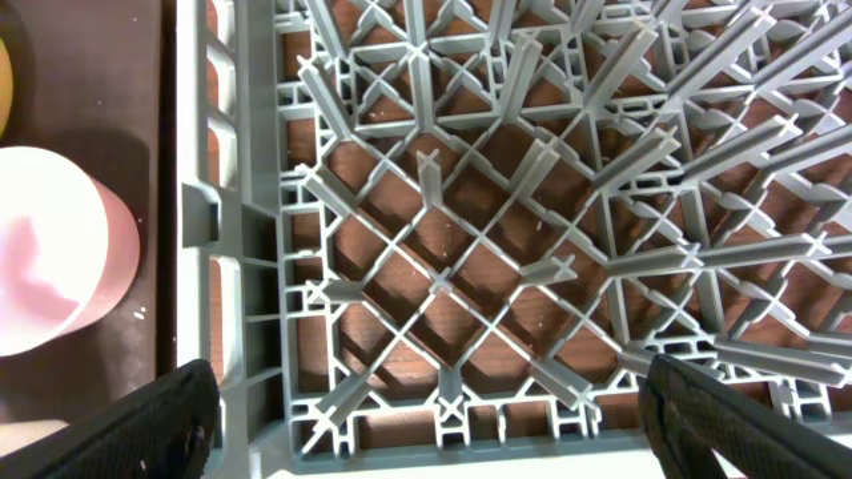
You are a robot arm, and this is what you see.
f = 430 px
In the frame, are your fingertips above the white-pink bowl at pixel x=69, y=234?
No.

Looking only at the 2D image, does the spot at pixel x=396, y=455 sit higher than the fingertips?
No.

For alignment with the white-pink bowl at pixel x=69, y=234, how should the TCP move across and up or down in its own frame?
Left: 0.24 m, down: 0.05 m.

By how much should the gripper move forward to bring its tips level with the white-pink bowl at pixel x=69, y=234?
0.19 m.

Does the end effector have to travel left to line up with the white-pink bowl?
Yes.

